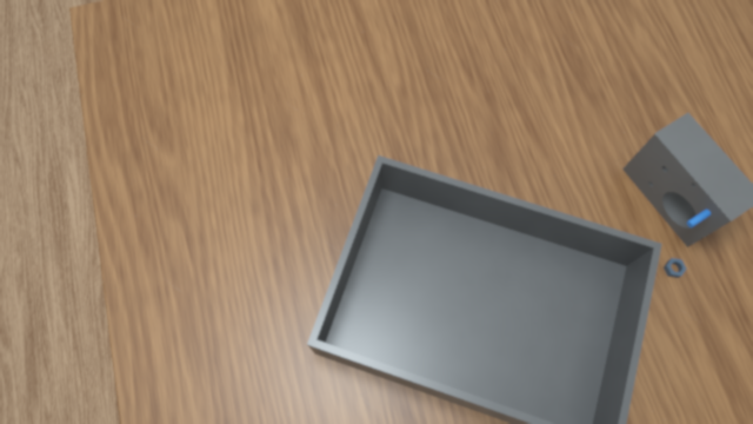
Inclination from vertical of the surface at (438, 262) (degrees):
90 deg
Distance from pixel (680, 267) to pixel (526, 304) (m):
0.181 m
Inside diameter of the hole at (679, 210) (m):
0.047 m
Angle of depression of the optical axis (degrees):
70 deg
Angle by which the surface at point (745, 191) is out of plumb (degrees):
90 deg
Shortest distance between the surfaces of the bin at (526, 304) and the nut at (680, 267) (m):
0.034 m
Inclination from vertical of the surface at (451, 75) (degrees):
90 deg
